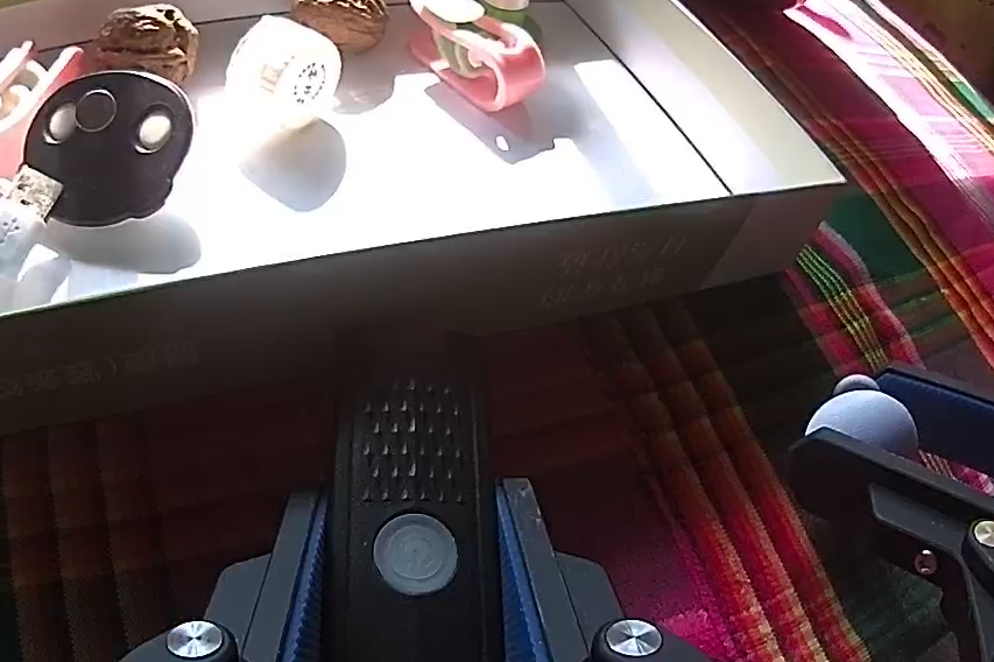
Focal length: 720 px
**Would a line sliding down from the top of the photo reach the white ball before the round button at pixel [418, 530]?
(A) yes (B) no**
A

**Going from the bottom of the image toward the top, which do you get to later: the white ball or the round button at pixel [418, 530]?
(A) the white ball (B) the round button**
A

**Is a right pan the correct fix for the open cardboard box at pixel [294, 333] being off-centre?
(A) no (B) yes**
A

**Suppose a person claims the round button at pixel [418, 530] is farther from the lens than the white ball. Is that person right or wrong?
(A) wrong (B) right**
A

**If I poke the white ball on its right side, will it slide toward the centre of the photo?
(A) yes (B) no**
B

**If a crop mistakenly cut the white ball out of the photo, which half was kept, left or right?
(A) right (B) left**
A

